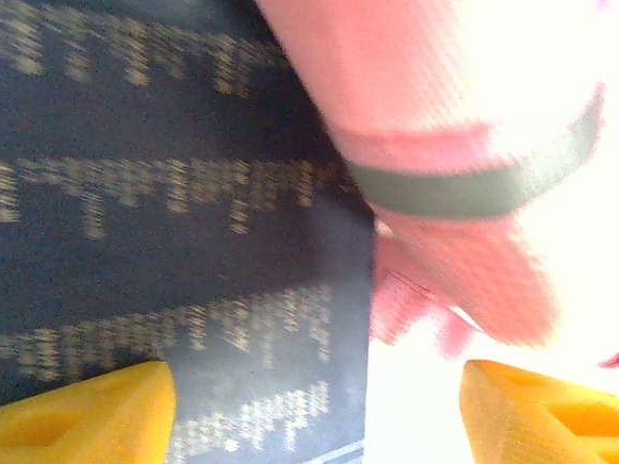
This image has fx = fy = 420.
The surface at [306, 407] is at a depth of 0.117 m.
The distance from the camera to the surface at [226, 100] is 0.090 m.
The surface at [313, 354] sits 0.116 m from the camera.
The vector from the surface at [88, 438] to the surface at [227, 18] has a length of 0.081 m.
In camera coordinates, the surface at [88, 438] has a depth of 0.063 m.
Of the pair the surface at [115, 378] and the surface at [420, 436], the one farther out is the surface at [420, 436].
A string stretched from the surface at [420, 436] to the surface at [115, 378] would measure 0.114 m.
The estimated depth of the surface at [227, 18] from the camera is 0.086 m.
